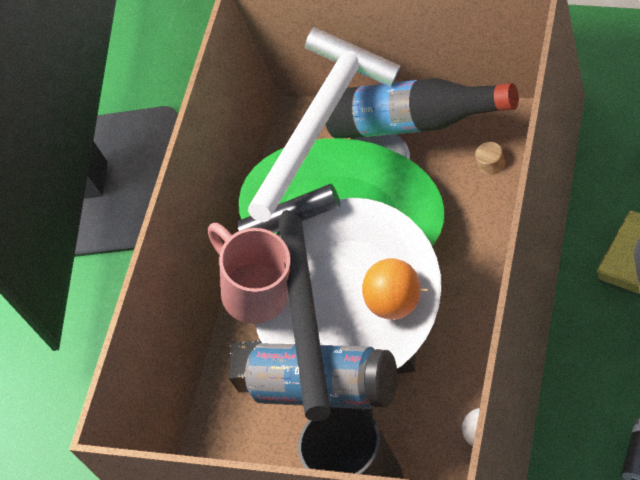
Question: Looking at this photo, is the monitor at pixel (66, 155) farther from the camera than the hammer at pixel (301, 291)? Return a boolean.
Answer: True

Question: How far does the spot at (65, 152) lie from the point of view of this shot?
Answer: 1.66 metres.

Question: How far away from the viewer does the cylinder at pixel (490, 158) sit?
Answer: 1.63 metres.

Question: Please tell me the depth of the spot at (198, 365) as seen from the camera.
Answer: 1.60 metres.

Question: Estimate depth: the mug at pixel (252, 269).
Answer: 1.49 metres.

